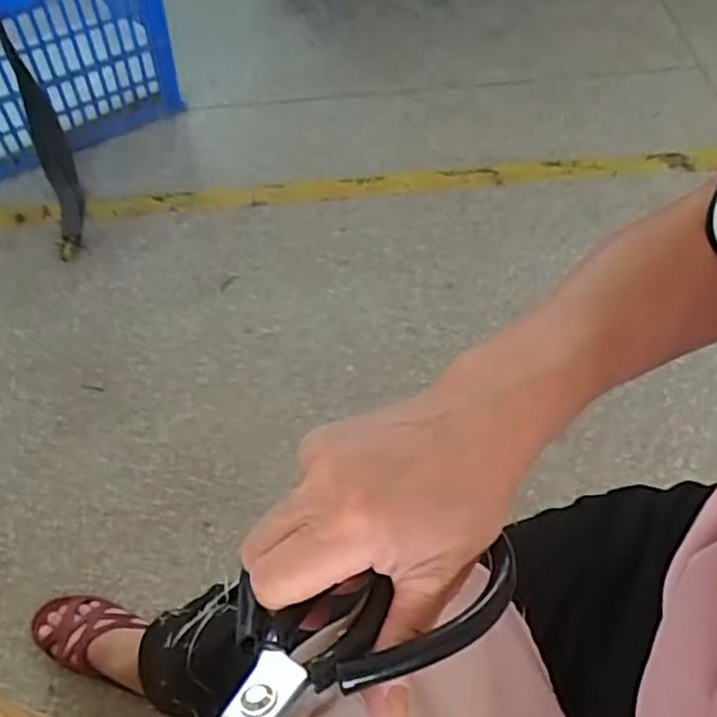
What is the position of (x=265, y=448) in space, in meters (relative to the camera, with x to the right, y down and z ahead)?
(-0.143, 0.139, 1.059)

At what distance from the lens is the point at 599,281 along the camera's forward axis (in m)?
0.341

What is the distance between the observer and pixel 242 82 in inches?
58.38

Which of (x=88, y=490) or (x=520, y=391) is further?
(x=88, y=490)

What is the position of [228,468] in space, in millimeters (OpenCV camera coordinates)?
(-198, 168, 1043)

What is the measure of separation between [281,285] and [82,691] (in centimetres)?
70.9

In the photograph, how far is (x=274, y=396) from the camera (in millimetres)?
1110

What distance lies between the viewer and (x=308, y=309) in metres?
1.208

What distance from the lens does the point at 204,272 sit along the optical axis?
1.239 meters

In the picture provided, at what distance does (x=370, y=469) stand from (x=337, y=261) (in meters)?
1.028

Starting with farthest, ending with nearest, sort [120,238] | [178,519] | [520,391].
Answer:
[120,238] > [178,519] > [520,391]

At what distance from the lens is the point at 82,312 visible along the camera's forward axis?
3.906 feet

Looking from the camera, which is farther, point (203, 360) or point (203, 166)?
point (203, 166)

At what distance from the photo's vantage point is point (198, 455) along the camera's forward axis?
1.053m

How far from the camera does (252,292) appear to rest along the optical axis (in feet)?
3.990

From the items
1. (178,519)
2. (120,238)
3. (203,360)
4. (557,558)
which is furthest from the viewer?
(120,238)

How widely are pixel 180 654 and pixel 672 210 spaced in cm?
42.1

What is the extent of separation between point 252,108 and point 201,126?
0.119 m

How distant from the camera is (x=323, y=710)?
0.237 meters

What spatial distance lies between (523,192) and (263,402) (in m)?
0.653

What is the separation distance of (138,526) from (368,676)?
2.742 ft

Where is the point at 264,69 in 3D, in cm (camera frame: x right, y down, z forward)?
(-19.9, -60.6, 149.4)

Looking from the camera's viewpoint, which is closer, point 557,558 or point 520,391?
point 520,391
